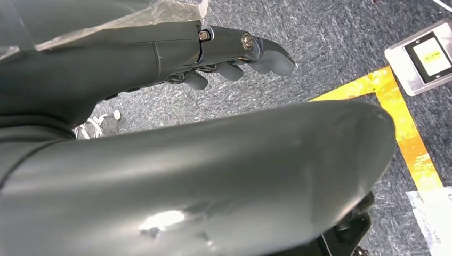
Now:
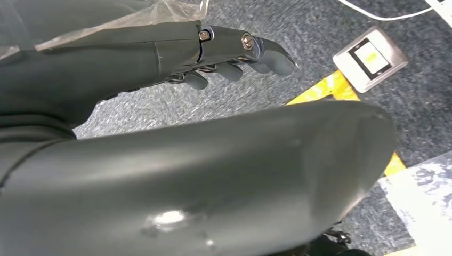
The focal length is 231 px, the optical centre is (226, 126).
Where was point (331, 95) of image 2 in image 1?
[374, 94]
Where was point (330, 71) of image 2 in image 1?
[378, 66]
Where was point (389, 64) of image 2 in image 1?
[451, 68]
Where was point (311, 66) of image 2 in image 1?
[356, 58]
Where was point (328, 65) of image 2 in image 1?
[377, 59]
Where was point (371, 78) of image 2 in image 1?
[425, 81]
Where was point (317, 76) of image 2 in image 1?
[361, 69]
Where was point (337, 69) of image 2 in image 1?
[386, 65]
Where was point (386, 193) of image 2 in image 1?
[413, 207]
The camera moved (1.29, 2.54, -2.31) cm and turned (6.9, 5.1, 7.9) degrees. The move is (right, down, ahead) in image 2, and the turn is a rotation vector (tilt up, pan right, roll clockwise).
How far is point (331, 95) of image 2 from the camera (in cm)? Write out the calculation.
Same point in image 1: (374, 94)
Lens distortion: small
Without the rotation = (374, 94) rotated by (-6.9, -5.1, -7.9) degrees = (341, 105)
Parallax in x = 341 - 331 = 10 px
Pixels from centre = 341 - 226 = 115 px
Depth = (focal length * move right - pixels from centre * move ahead) / parallax = (231 * 1.29 - 115 * (-2.31)) / 10 = (297.99 - (-265.65)) / 10 = 563.64 / 10 = 56.4 cm
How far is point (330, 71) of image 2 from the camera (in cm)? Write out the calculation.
Same point in image 1: (378, 66)
Lens distortion: small
Without the rotation = (378, 66) rotated by (-6.9, -5.1, -7.9) degrees = (340, 80)
Parallax in x = 340 - 330 = 10 px
Pixels from centre = 340 - 226 = 114 px
Depth = (focal length * move right - pixels from centre * move ahead) / parallax = (231 * 1.29 - 114 * (-2.31)) / 10 = (297.99 - (-263.34)) / 10 = 561.33 / 10 = 56.1 cm
